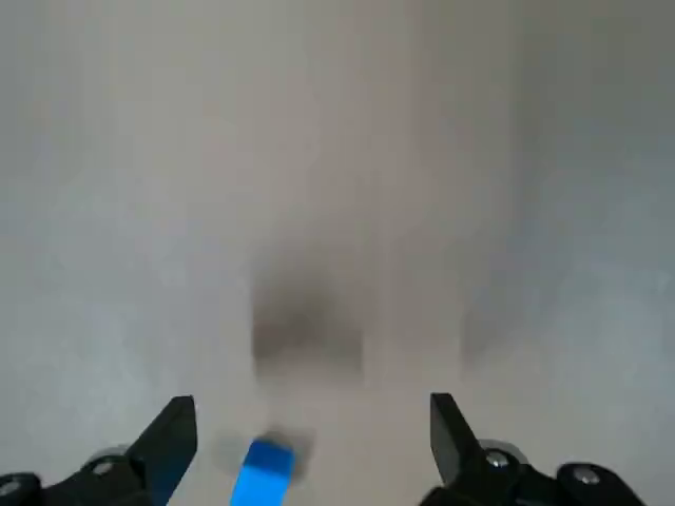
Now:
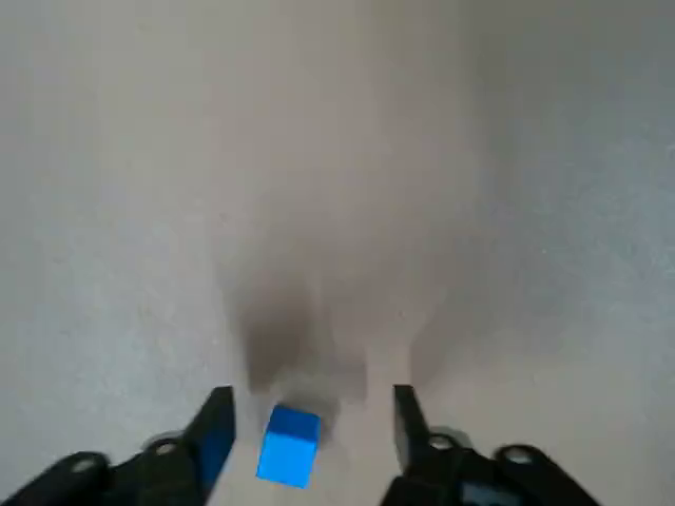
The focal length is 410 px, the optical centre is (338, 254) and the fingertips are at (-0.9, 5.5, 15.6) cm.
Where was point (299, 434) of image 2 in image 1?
[272, 469]
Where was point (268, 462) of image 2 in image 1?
[241, 495]
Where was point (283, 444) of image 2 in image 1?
[257, 478]
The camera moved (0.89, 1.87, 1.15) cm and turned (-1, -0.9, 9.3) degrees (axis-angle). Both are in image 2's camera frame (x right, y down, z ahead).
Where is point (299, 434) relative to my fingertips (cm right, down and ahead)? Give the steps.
Match in image 1: (272, 469)
Lens distortion: small
With the camera's turn undone = (272, 469) rotated by (1, 0.9, -9.3) degrees = (314, 467)
Disparity in y = 467 − 434 = 33 px
Pixels from centre = 467 − 254 = 213 px
Depth = (focal length × move down − pixels from centre × move ahead) / disparity = (410 × 1.87 − 213 × 1.15) / 33 = (766.7 − 244.95) / 33 = 521.75 / 33 = 15.8 cm
Right of the camera = (x − centre x) × depth / focal length = (299 − 338) × 15.8 / 410 = -1.5 cm
Down from the camera = (y − centre y) × depth / focal length = (434 − 254) × 15.8 / 410 = 6.9 cm
Offset = (right, down, depth) − fingertips = (-1.5, 6.9, 15.8) − (-0.9, 5.5, 15.6) = (-0.6, 1.4, 0.2) cm
Is that point where the fingertips would close? maybe
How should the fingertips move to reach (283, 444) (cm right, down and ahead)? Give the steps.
Match in image 1: (257, 478)
Lens distortion: small
With the camera's turn undone = (257, 478) rotated by (1, 0.9, -9.3) degrees = (301, 478)
Disparity in y = 478 − 444 = 34 px
Pixels from centre = 478 − 254 = 224 px
Depth = (focal length × move down − pixels from centre × move ahead) / disparity = (410 × 1.87 − 224 × 1.15) / 34 = (766.7 − 257.6) / 34 = 509.1 / 34 = 15.0 cm
Right of the camera = (x − centre x) × depth / focal length = (283 − 338) × 15.0 / 410 = -2.0 cm
Down from the camera = (y − centre y) × depth / focal length = (444 − 254) × 15.0 / 410 = 7.0 cm
Offset = (right, down, depth) − fingertips = (-2.0, 7.0, 15.0) − (-0.9, 5.5, 15.6) = (-1.1, 1.5, -0.6) cm
Is that point where the fingertips would close? maybe
